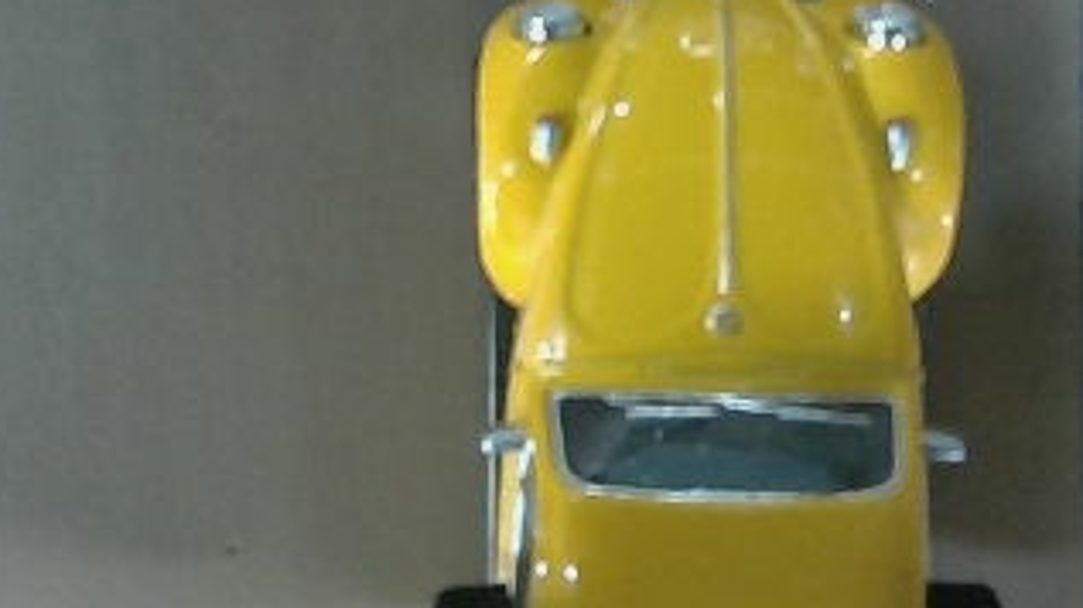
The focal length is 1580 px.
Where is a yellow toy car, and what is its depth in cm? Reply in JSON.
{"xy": [719, 432], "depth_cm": 13.7}
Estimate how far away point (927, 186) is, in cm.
15.5
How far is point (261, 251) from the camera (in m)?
0.18
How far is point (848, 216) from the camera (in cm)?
14.5
